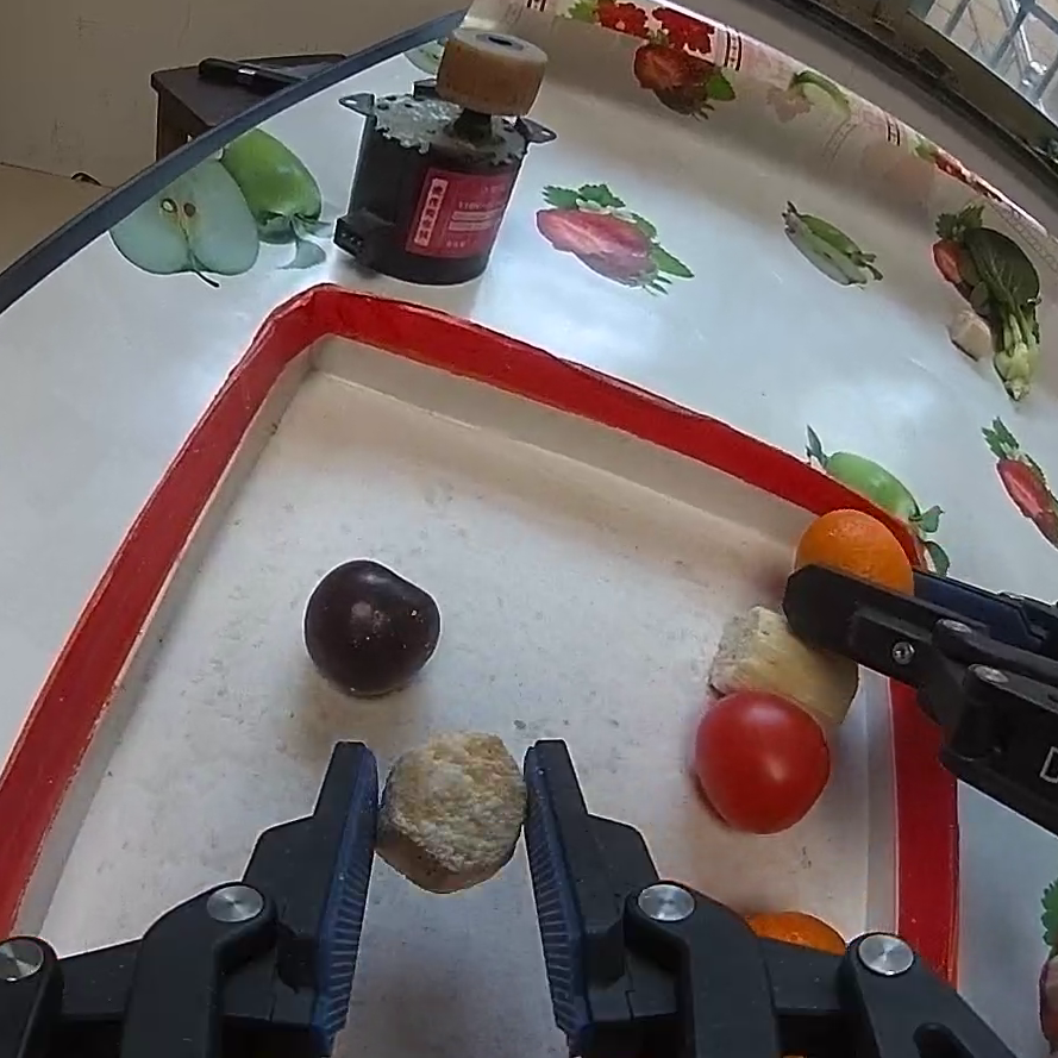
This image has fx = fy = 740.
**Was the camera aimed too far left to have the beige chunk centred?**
Yes

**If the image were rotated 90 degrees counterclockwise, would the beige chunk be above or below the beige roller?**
Above

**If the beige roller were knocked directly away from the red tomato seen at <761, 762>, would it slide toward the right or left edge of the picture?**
Left

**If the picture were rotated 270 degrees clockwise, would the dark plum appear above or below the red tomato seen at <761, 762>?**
Below

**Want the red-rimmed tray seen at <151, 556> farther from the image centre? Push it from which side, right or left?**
Right

